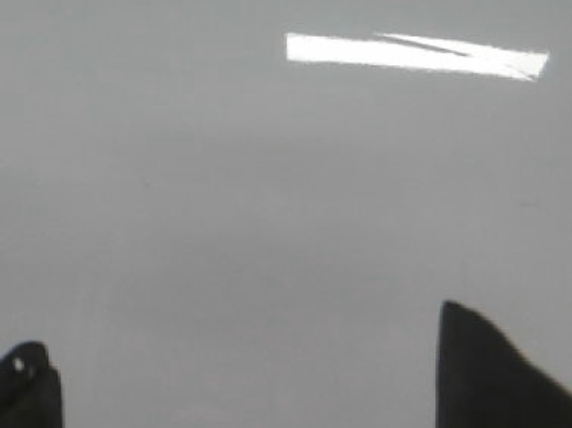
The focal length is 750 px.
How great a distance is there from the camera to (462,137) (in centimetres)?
37.5

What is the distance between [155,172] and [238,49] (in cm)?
7.7

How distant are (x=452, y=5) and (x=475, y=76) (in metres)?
0.036

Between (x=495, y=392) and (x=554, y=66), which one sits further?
(x=554, y=66)

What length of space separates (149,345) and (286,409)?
0.259 feet

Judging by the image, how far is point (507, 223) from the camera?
0.377 metres

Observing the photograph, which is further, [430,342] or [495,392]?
[430,342]

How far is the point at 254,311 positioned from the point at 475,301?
0.111 metres

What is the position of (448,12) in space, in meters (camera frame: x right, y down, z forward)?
(0.079, -0.098, 0.369)

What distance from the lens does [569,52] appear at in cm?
36.7

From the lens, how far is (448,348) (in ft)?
0.395

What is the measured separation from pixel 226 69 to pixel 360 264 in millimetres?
121

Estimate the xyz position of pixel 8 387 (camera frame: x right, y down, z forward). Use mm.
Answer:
(-36, 22, 95)

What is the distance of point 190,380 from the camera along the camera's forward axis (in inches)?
15.64

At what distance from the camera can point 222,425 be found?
1.303ft

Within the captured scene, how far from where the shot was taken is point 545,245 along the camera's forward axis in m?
0.376

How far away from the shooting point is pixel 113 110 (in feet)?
1.267

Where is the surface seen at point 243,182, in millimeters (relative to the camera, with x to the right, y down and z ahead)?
(-22, -16, 385)

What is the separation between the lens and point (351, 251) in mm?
384

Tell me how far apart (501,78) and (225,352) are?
19.6cm
